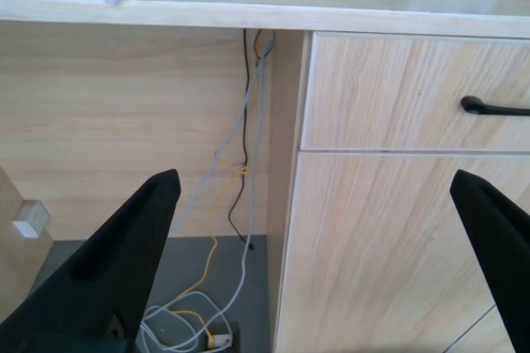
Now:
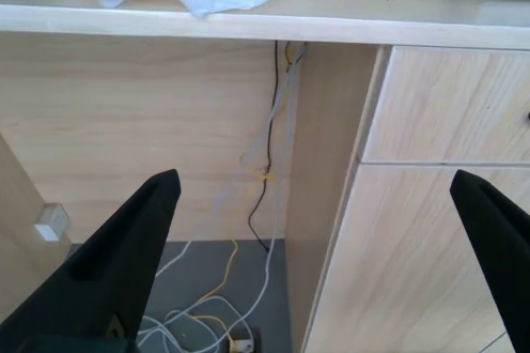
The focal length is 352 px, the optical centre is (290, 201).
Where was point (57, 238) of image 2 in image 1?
[36, 234]
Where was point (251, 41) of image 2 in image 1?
[219, 35]
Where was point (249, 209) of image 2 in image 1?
[228, 205]
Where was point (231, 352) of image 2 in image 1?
[209, 347]
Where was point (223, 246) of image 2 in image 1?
[202, 242]
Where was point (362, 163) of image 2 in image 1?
[301, 150]
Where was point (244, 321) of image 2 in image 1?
[222, 316]
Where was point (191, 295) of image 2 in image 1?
[171, 291]
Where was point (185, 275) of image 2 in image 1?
[165, 271]
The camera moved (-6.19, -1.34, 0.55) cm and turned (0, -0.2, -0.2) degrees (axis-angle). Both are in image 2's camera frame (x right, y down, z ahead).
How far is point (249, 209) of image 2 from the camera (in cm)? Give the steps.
Same point in image 1: (228, 205)
Lens distortion: small
Corrected for the turn = (228, 205) rotated by (0, 0.2, 0.2) degrees = (229, 205)
Parallax in x = 229 - 249 = -20 px
Pixels from centre = 229 - 290 = -61 px
Depth = (focal length * move right - pixels from centre * move ahead) / parallax = (352 * (-6.19) - (-61) * 0.55) / (-20) = (-2178.88 - (-33.55)) / (-20) = -2145.33 / (-20) = 107.3 cm
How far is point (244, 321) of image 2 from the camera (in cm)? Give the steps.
Same point in image 1: (222, 316)
Lens distortion: small
Corrected for the turn = (222, 316) rotated by (0, 0.2, 0.2) degrees = (223, 316)
Parallax in x = 223 - 244 = -21 px
Pixels from centre = 223 - 290 = -67 px
Depth = (focal length * move right - pixels from centre * move ahead) / parallax = (352 * (-6.19) - (-67) * 0.55) / (-21) = (-2178.88 - (-36.85)) / (-21) = -2142.03 / (-21) = 102.0 cm
